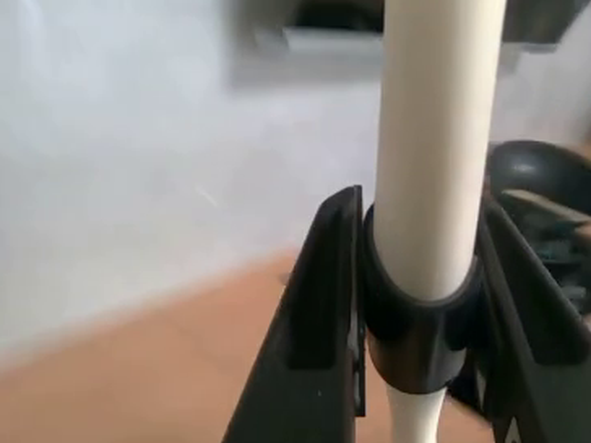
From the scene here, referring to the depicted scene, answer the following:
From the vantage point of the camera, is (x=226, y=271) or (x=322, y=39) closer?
(x=322, y=39)

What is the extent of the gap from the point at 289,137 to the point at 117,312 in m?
0.361

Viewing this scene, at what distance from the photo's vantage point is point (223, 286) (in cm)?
86.7

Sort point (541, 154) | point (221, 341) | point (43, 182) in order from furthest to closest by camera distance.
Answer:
point (541, 154)
point (221, 341)
point (43, 182)

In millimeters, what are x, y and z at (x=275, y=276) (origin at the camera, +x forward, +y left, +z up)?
(918, 30, -94)

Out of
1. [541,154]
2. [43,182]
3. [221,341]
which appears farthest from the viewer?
[541,154]

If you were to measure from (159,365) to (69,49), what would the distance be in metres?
0.380

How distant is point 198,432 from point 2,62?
421 millimetres

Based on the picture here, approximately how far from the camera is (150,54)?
0.623 meters

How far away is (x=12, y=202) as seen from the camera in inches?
23.23

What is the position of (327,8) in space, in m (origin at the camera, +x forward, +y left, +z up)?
(0.622, -0.039, 0.250)

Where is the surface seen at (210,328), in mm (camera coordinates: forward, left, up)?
(773, 117, -153)

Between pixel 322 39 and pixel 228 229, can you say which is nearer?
pixel 322 39

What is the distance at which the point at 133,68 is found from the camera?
61.7 cm

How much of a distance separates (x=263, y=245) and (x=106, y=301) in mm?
283

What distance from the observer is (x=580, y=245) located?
0.853m

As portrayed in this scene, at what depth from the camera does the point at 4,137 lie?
555 mm

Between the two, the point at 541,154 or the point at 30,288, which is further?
the point at 541,154

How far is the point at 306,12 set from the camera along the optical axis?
60.2 cm

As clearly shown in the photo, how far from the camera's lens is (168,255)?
2.549 feet

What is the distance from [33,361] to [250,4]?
0.517 metres

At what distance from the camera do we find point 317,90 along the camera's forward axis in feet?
2.788

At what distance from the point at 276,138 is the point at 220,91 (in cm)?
14.2
